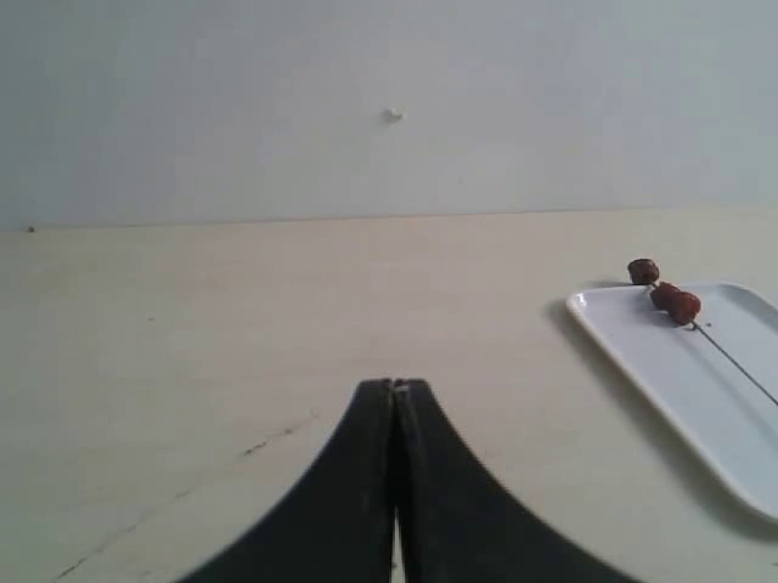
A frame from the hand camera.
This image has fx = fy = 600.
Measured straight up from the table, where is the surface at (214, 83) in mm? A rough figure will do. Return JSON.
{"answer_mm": 157}
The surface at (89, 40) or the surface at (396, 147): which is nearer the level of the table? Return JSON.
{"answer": "surface at (396, 147)"}
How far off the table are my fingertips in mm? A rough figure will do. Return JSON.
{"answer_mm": 201}
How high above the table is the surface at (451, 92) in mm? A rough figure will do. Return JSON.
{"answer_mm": 147}
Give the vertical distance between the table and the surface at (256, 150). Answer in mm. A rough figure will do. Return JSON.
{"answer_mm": 85}
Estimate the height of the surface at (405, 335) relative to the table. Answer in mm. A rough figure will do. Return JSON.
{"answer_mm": 0}
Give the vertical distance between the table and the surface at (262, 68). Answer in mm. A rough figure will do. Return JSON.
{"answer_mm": 172}
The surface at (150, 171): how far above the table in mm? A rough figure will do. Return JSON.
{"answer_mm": 64}
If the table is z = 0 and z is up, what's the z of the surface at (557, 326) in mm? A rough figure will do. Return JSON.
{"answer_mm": 0}
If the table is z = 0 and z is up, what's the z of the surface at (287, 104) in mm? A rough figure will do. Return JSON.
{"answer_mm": 135}
